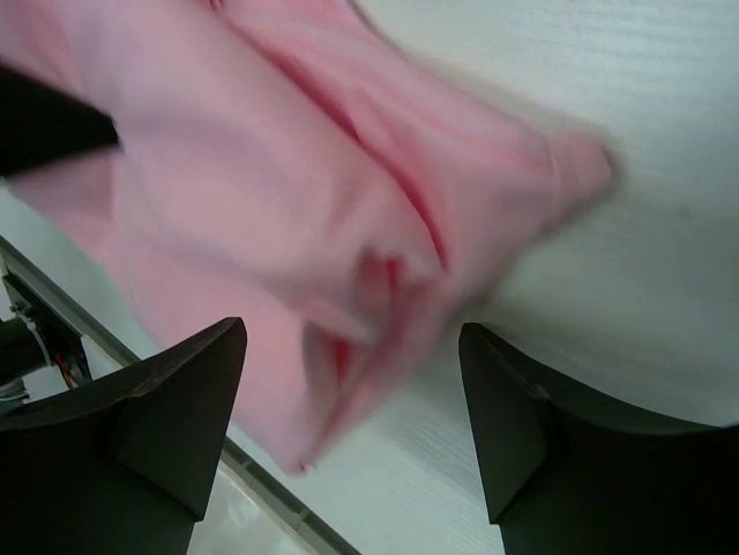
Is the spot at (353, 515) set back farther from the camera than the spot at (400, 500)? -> Yes
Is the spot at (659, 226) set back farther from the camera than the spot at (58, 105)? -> No
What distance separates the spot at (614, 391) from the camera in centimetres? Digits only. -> 13
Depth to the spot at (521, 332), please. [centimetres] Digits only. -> 14
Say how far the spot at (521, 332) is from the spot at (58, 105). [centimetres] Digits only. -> 23
